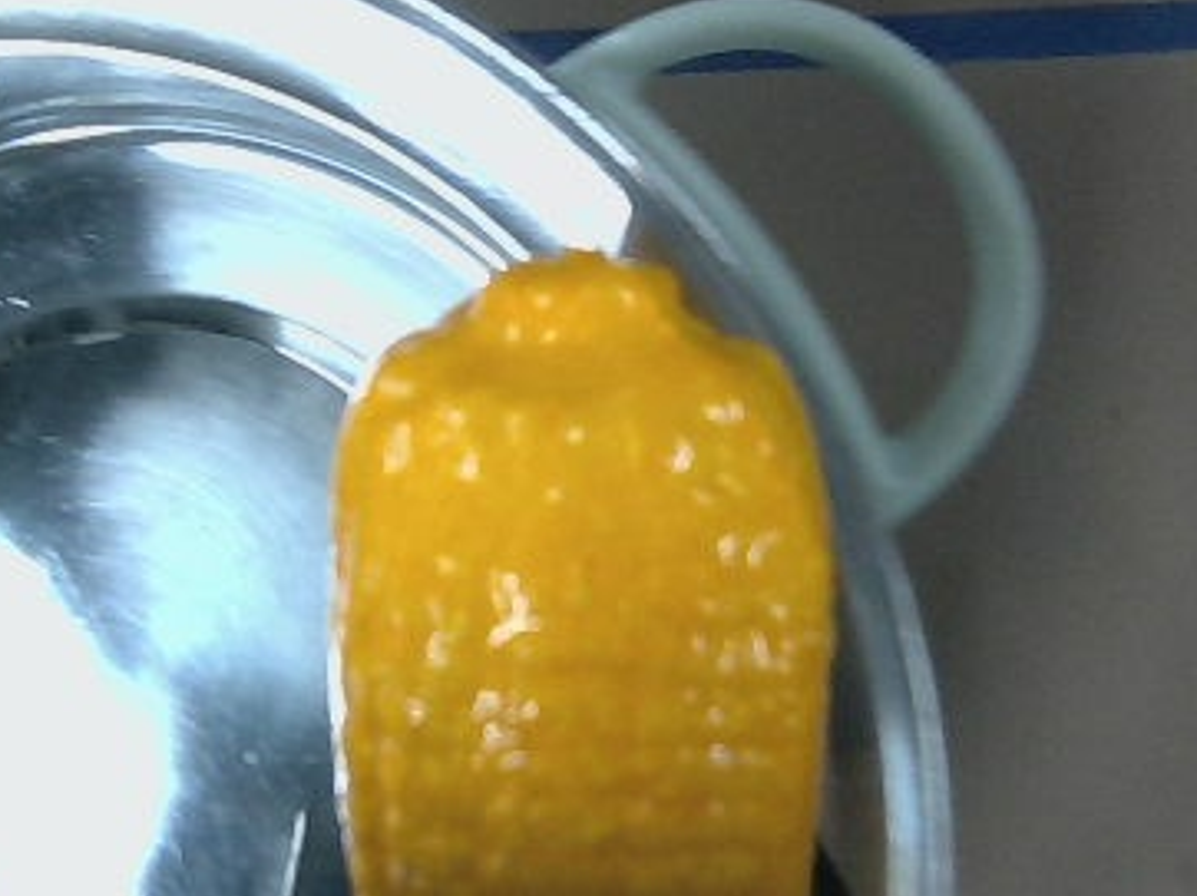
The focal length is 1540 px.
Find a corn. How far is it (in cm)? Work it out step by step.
Pixel: (583, 507)
Opposite edges: (338, 692), (825, 692)
Span in the image = 825 - 338 = 487 px
True span: about 4.0 cm
Distance from the camera = focal length * true span / span in the image = 1540 * 4.0 / 487 = 12.6 cm
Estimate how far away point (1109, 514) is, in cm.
31.2
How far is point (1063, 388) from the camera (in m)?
0.312
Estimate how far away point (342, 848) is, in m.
0.147
